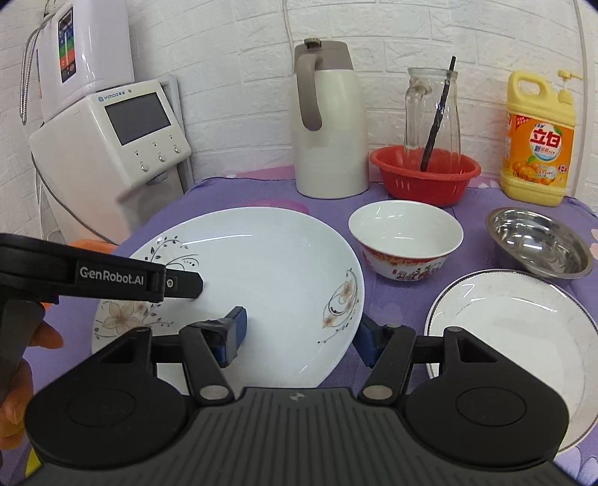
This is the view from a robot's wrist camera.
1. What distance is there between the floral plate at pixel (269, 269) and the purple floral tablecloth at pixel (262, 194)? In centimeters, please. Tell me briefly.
That's roughly 33.3cm.
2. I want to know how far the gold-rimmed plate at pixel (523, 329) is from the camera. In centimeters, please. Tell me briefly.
17.3cm.
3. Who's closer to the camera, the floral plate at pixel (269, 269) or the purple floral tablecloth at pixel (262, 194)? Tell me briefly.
The floral plate is closer to the camera.
